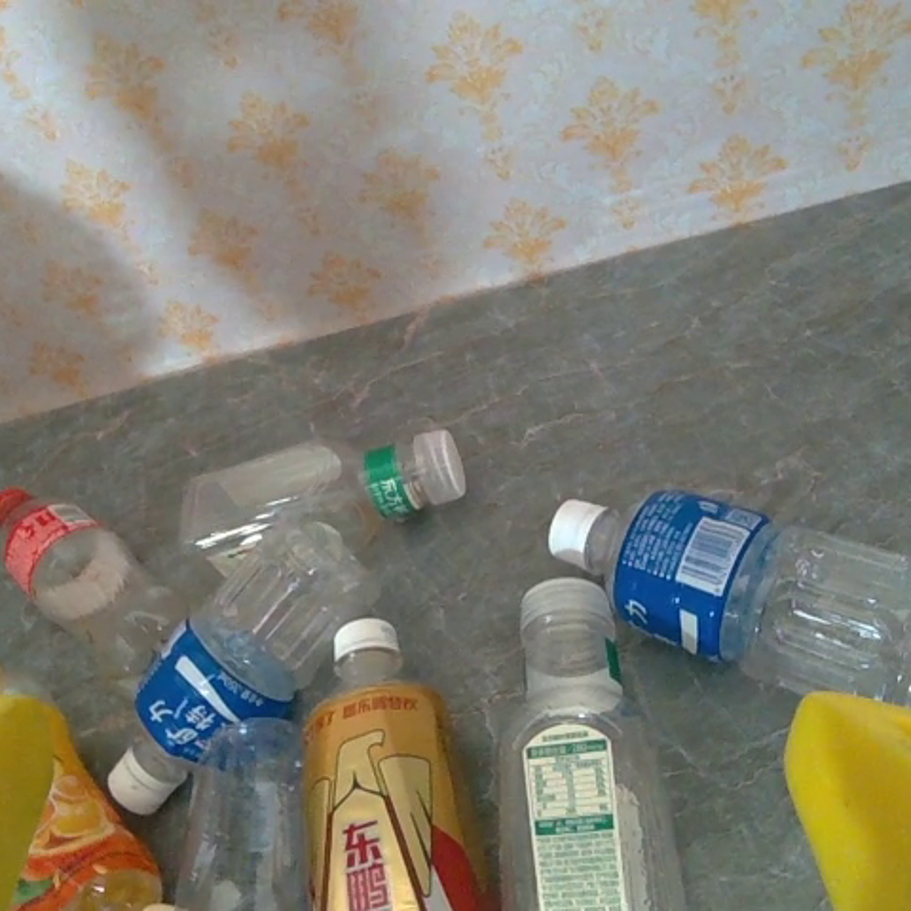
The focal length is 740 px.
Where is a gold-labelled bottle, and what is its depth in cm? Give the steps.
Location: (390, 798)
Endpoints: (306, 770), (452, 763)
Size in pixels = sqrt((452 - 306)**2 + (770 - 763)**2) = 146 px
Physical size ~ 5.8 cm
Depth = focal length * physical size / size in pixels = 740 * 5.8 / 146 = 29.4 cm
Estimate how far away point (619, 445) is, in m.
0.421
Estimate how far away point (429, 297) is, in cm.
57.6
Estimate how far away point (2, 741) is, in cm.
8.3
